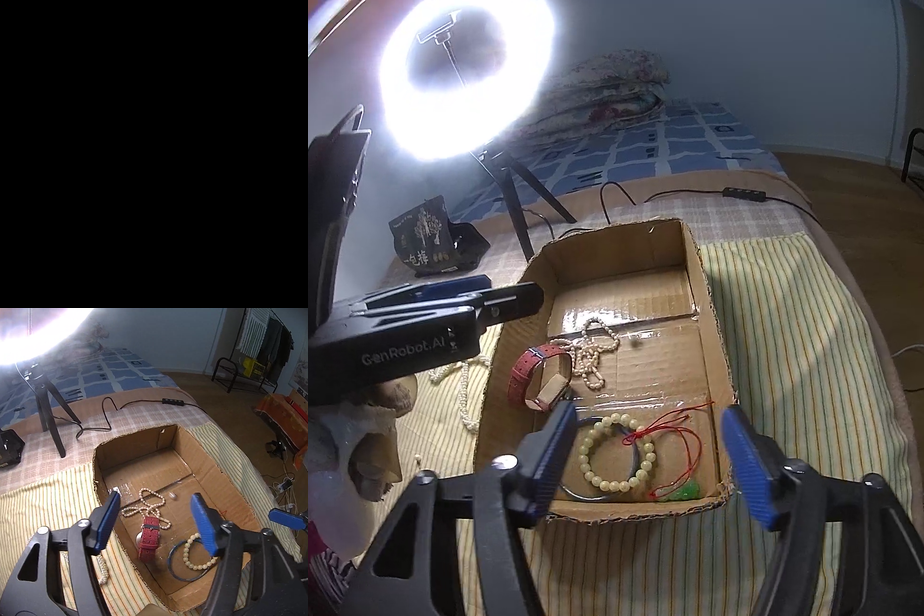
Q: checking depth order, the open cardboard box located at [634, 511] or the pearl stud located at [587, 361] nearer the camera?
A: open cardboard box
Q: How much distance separates the camera from the spot at [890, 396]? Measure in meters. Leave out the unit.
A: 0.17
Q: Find the distance between the open cardboard box located at [634, 511] and the pearl stud located at [587, 361]. Measure in meters. Leave out the unit.
A: 0.16
Q: If you measured straight from the spot at [524, 110] to the spot at [466, 407] with a ruler, what would you get? Measure in meters. Leave out the unit.
A: 1.11
Q: What's the camera's distance to the spot at [466, 407]? Measure in meters. Leave out the unit.
A: 0.28
